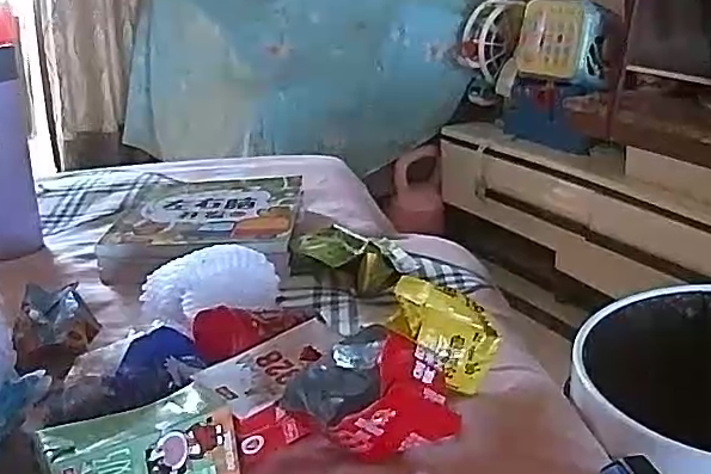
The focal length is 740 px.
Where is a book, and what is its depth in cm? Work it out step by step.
Position in the image: (167, 220)
Edge pixels: (106, 230), (295, 222)
Span in the image = √((295 - 106)² + (230 - 222)²) = 189 px
Physical span ≈ 16.0 cm
Depth = focal length × physical span / span in the image = 740 × 16.0 / 189 = 62.6 cm
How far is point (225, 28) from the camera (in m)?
2.08
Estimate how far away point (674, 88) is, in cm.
143.8
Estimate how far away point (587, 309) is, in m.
1.49
